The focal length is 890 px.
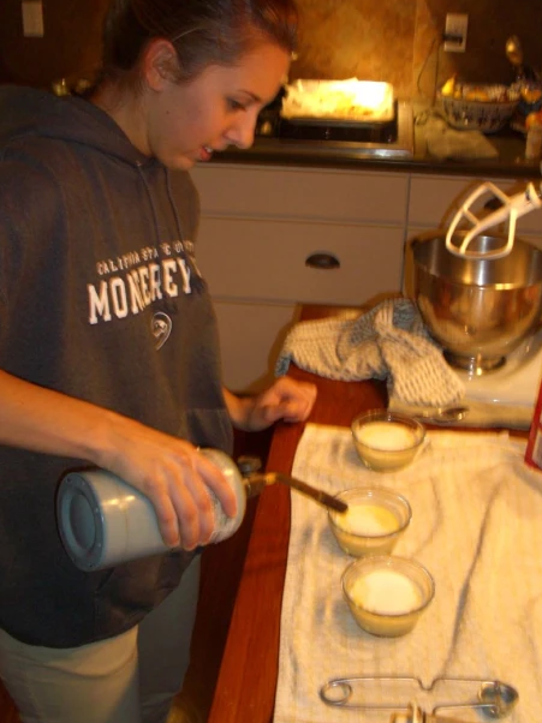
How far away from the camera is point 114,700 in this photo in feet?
3.67

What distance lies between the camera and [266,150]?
2.52 meters

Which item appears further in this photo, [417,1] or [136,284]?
[417,1]

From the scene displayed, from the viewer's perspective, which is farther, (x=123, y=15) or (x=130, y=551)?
(x=123, y=15)

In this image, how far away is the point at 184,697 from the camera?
1868 mm

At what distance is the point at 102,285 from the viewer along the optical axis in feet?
3.27

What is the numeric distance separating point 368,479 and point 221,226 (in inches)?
65.3

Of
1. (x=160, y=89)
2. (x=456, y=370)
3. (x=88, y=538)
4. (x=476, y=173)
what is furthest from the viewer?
(x=476, y=173)

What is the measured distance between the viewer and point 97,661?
43.1 inches

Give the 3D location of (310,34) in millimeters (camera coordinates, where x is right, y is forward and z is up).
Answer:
(133, 2959, 1100)

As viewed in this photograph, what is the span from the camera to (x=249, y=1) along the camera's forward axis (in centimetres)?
99

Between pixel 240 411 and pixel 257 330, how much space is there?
1534 mm

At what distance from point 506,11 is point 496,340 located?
6.44 ft

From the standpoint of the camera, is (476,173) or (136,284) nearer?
(136,284)

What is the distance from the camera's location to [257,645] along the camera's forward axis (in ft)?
2.81

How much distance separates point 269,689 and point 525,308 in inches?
27.9

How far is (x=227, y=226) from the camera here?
2.66m

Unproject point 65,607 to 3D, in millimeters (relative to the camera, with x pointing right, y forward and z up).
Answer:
(-246, 1071, -294)

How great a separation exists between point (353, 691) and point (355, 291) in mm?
1974

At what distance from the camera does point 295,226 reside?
104 inches

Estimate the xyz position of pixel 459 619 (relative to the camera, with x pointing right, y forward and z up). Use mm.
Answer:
(187, 892, -255)

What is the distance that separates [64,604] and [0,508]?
0.15m

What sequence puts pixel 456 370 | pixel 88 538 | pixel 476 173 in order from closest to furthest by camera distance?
1. pixel 88 538
2. pixel 456 370
3. pixel 476 173
